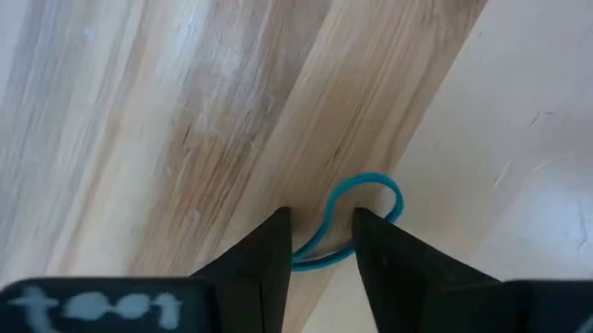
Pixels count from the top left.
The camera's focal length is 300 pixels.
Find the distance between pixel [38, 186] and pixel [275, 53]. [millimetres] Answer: About 91mm apart.
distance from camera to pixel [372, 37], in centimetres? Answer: That's 8.7cm.
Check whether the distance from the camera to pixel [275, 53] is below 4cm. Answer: Nope
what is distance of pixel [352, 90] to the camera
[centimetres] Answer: The depth is 9.0cm.
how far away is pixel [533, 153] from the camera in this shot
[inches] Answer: Depth: 3.7in.
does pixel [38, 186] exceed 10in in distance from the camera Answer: Nope
